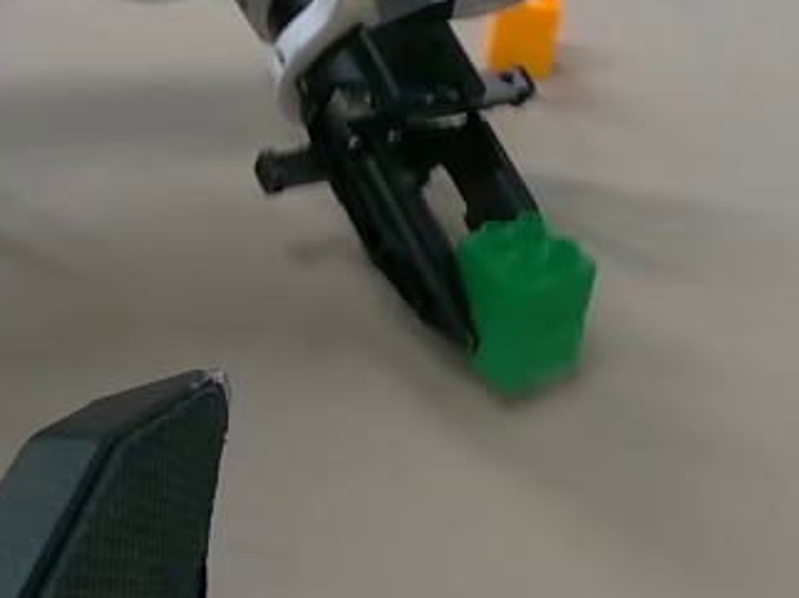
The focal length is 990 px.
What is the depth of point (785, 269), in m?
0.39
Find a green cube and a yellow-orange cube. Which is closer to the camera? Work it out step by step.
Green cube: pixel (527, 274), depth ≈ 29.6 cm
Yellow-orange cube: pixel (522, 38), depth ≈ 46.1 cm
Depths: 29.6 < 46.1
Closer: green cube
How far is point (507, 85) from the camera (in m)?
0.34
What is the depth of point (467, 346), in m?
0.30
